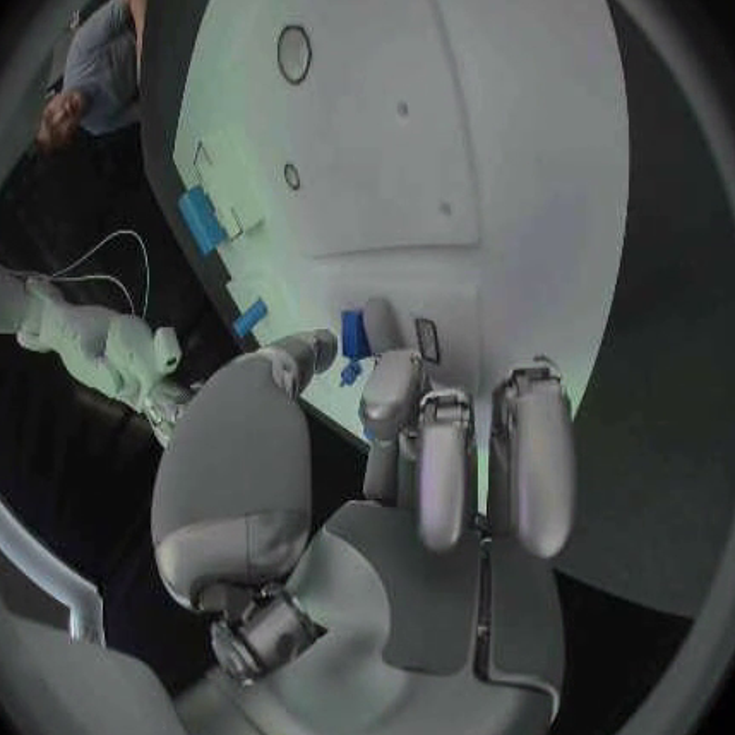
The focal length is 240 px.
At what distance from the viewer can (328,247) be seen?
12.6 cm

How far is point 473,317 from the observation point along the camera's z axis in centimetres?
9.7

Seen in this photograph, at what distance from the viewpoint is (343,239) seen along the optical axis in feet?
0.38

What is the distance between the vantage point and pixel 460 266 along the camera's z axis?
0.09 m

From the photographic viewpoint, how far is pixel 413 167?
7.2cm

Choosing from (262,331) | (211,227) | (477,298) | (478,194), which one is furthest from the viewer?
(262,331)

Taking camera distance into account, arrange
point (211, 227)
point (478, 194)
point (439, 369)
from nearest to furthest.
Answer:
point (478, 194) → point (439, 369) → point (211, 227)

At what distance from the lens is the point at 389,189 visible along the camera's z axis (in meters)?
0.08

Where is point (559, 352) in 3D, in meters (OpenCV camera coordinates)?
(0.081, -0.005, 0.080)

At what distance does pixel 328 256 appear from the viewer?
139 mm

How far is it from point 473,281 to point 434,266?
0.02m

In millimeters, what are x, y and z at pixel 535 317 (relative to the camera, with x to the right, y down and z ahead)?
(68, -16, 80)

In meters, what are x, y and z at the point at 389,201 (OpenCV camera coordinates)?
(0.009, -0.054, 0.086)

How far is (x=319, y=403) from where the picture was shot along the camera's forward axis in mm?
358

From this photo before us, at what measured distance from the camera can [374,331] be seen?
0.12m

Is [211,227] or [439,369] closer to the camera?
[439,369]

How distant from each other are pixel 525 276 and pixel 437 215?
3.8cm

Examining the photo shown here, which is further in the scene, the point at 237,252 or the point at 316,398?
the point at 316,398

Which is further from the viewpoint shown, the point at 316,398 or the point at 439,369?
the point at 316,398

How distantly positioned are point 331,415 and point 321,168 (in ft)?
0.97

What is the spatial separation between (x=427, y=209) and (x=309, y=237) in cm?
7.9

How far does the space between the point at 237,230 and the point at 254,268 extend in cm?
6.7

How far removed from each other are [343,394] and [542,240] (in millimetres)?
234
